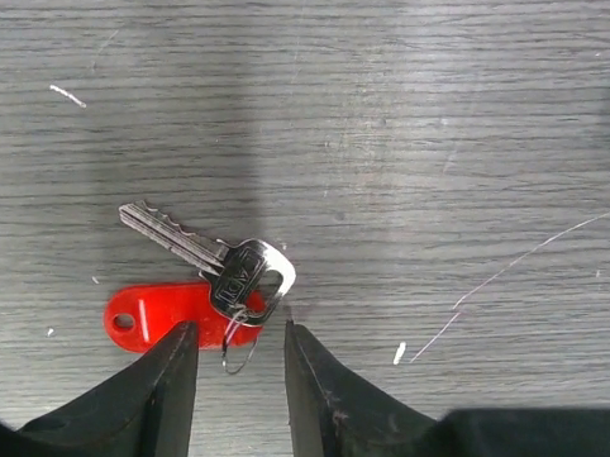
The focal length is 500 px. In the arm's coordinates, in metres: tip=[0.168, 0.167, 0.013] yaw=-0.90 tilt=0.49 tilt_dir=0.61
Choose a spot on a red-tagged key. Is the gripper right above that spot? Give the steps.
Red-tagged key: pixel (217, 258)
Spot straight below the gripper: (240, 332)
Error right in the image ≈ -0.006 m
Error up in the image ≈ 0.023 m
Image right, in the arm's axes = (cos(yaw), sin(yaw)) = (cos(-0.90), sin(-0.90)) = (0.622, -0.783)
Image up, in the arm's axes = (-sin(yaw), cos(yaw)) = (0.783, 0.622)
Move = error right × image right + error up × image up = -0.006 × (0.622, -0.783) + 0.023 × (0.783, 0.622) = (0.014, 0.019) m
Goal = tip + move = (0.168, 0.167) + (0.014, 0.019) = (0.182, 0.186) m
Length of the move = √(0.014² + 0.019²) = 0.024 m
Lined up (within 0.02 m)? 0.024 ≥ 0.02, so no
